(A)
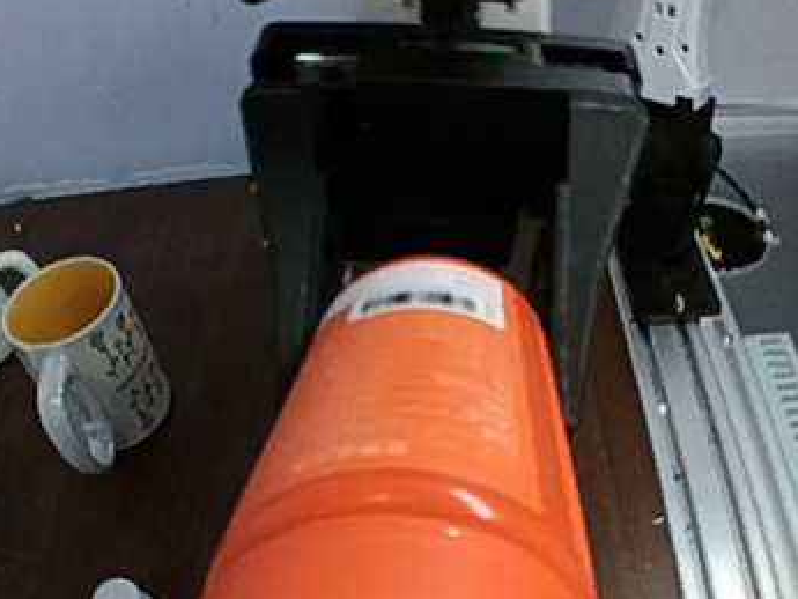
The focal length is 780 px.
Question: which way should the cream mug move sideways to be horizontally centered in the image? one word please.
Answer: Right.

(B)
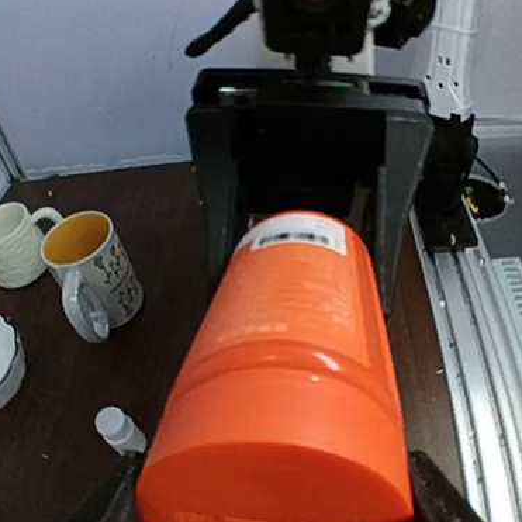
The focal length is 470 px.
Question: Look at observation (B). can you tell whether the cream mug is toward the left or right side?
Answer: Left.

